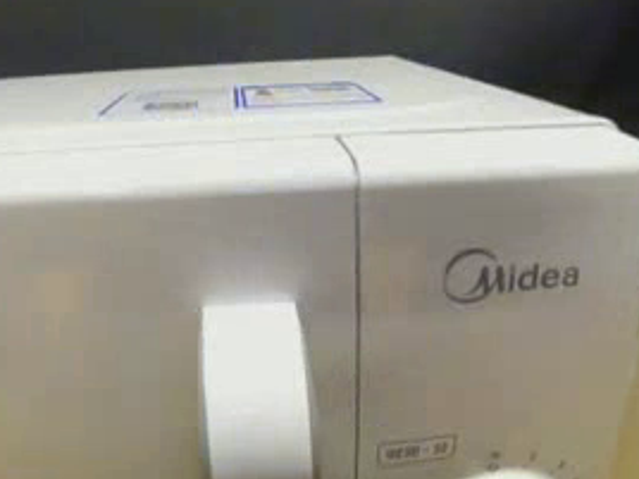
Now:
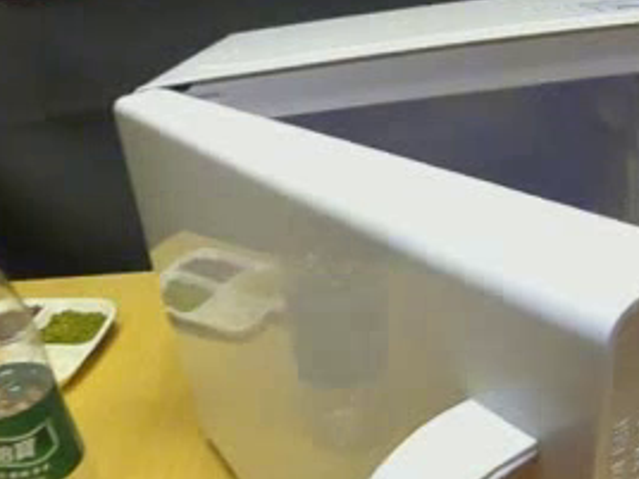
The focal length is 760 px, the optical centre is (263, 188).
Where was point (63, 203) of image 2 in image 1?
out of view
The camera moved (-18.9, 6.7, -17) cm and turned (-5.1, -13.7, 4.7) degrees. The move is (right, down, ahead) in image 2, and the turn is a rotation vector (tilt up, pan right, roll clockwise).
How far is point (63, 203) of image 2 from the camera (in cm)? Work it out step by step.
Same point in image 1: out of view, so can't triangulate
Estimated depth ≈ 78.9 cm
